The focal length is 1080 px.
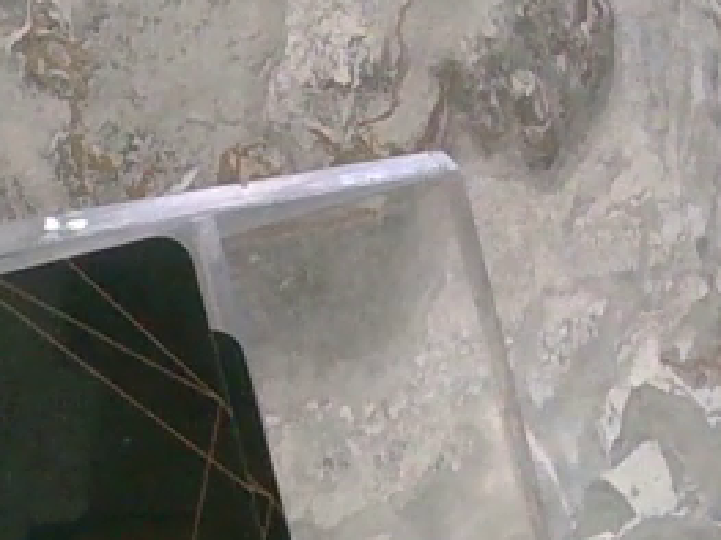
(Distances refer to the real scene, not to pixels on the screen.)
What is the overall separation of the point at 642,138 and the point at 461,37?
8.8 cm

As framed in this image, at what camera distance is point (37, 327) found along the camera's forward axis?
9.2cm

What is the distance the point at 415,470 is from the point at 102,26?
9.9 cm

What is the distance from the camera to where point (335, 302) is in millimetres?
199

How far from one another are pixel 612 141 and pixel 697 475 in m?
0.096

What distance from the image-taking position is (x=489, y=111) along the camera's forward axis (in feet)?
0.830

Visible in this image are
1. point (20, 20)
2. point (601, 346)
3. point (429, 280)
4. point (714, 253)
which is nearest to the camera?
point (20, 20)

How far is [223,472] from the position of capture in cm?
9.2

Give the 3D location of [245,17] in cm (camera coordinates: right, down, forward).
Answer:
(-2.1, -4.5, 19.5)

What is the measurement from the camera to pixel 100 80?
16.6cm

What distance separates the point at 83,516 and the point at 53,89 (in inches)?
3.41

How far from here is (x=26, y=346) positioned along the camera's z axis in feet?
0.299

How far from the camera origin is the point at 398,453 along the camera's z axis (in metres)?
0.203

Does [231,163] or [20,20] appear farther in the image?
[231,163]

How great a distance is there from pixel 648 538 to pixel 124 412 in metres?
0.212

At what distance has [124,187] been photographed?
6.53 inches

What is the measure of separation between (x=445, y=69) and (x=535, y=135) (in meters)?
0.037

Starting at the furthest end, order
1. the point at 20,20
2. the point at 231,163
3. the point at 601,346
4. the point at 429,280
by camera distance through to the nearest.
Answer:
the point at 601,346, the point at 429,280, the point at 231,163, the point at 20,20

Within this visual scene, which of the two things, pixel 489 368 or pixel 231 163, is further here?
pixel 489 368

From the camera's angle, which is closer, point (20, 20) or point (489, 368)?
point (20, 20)

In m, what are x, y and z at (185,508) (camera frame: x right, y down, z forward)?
(-0.015, 0.021, 0.092)

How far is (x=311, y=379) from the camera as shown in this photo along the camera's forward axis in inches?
7.46

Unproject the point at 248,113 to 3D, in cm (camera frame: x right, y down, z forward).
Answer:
(-2.0, -2.7, 19.0)
